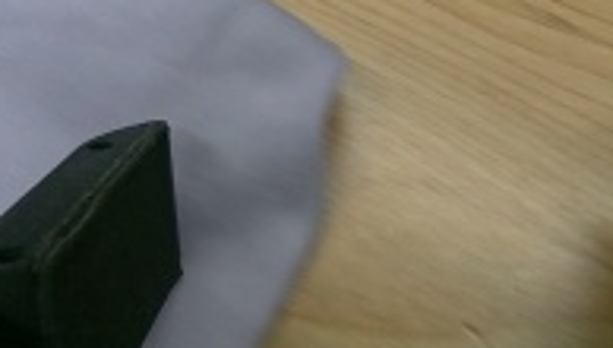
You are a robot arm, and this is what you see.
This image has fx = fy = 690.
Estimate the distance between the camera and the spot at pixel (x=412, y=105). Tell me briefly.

Looks like 117 millimetres.

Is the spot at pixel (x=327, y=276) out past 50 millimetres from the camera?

Yes

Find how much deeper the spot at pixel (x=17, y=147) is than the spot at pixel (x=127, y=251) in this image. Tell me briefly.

Looks like 37 millimetres.

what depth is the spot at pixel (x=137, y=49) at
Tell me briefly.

The spot at pixel (x=137, y=49) sits about 120 millimetres away.

